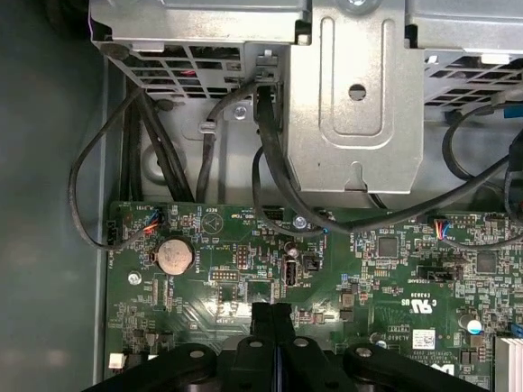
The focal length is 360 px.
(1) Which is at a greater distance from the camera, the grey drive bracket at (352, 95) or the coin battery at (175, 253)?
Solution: Looks like the coin battery.
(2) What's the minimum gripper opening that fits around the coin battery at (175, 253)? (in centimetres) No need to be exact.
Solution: 2 centimetres or so.
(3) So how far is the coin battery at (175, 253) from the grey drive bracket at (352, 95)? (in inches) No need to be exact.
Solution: About 5 inches.
